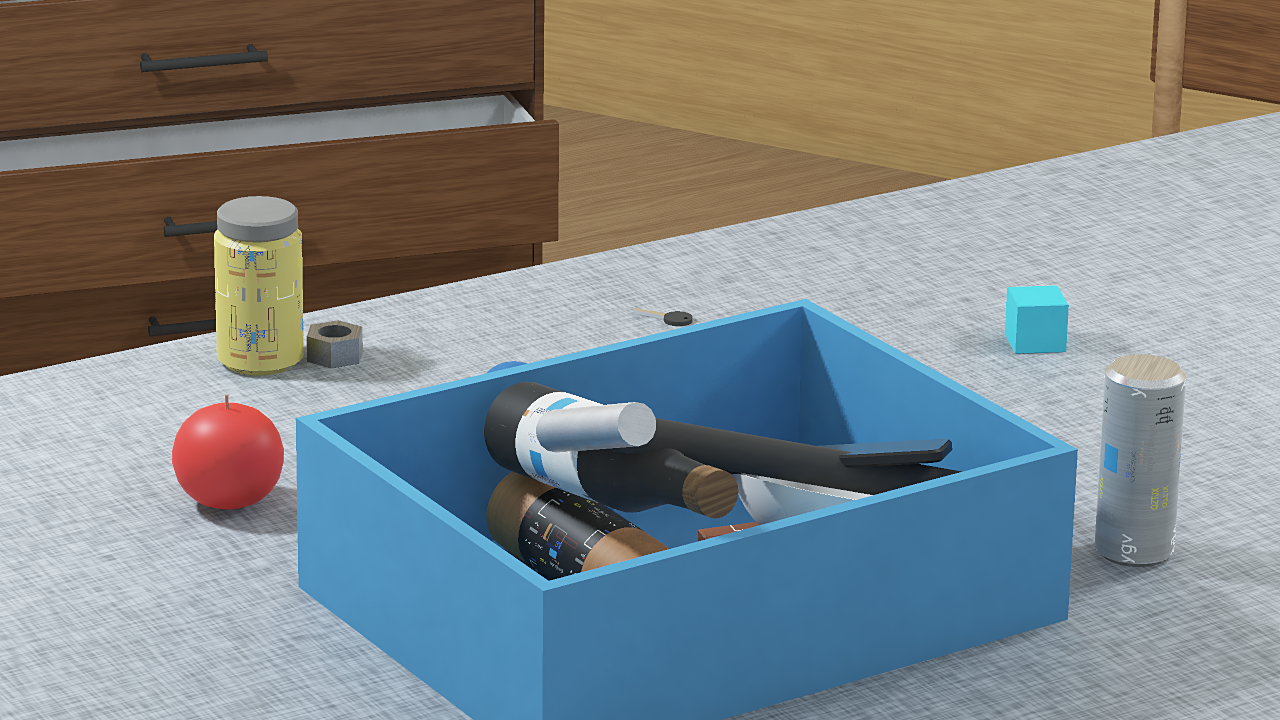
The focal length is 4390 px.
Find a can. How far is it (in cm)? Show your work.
Position in the image: (1140, 460)
Edges: (1133, 566), (1146, 354)
Size in pixels = sqrt((1146 - 1133)^2 + (566 - 354)^2) = 212 px
Actual size ≈ 14.2 cm
Depth = focal length * actual size / size in pixels = 4390 * 14.2 / 212 = 294.0 cm
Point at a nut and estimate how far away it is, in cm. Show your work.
Position in the image: (334, 344)
Edges: (307, 344), (362, 344)
Size in pixels = 362 - 307 = 55 px
Actual size ≈ 4.0 cm
Depth = focal length * actual size / size in pixels = 4390 * 4.0 / 55 = 319.3 cm
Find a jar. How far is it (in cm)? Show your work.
Position in the image: (258, 285)
Edges: (256, 196), (261, 374)
Size in pixels = sqrt((261 - 256)^2 + (374 - 196)^2) = 178 px
Actual size ≈ 12.9 cm
Depth = focal length * actual size / size in pixels = 4390 * 12.9 / 178 = 318.2 cm
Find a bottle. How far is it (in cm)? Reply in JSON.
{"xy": [600, 466], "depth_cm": 274.3}
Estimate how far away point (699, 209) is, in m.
5.856
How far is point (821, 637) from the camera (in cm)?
271.8
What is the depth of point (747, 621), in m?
2.680
